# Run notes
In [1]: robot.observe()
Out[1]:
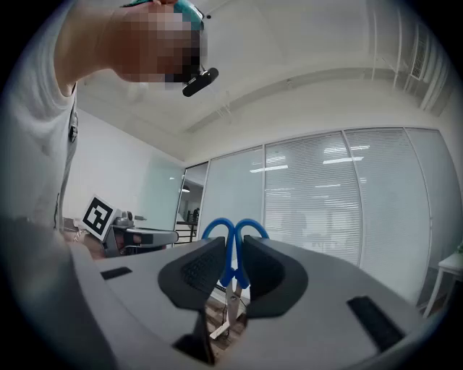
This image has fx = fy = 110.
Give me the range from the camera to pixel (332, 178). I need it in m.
0.95 m

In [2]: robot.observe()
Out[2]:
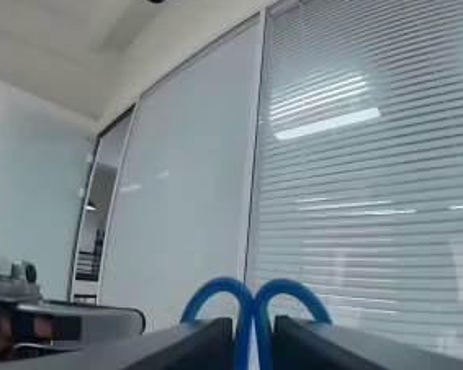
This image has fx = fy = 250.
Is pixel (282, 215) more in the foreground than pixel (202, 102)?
yes

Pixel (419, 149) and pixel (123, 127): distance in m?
2.04 m

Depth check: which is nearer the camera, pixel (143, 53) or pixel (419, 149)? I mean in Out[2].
pixel (419, 149)

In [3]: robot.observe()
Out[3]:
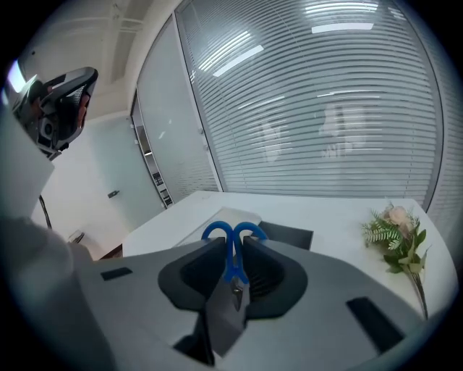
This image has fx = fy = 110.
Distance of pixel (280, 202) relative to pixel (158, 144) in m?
1.25 m

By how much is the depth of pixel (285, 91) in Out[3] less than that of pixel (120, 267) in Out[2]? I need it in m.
0.91 m

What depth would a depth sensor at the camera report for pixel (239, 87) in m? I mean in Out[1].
1.57 m

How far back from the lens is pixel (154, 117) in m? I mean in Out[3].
0.86 m

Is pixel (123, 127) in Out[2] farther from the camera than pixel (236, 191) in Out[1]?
yes

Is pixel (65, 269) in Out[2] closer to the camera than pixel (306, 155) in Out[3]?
no

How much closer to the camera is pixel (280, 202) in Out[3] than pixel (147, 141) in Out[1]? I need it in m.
1.43 m

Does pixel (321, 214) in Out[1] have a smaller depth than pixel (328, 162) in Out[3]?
no

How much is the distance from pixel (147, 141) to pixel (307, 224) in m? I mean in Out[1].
2.99 m

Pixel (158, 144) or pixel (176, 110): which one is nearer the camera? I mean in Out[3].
pixel (176, 110)

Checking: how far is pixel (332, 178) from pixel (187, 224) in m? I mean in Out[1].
2.79 m

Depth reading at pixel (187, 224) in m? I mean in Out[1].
2.38 m

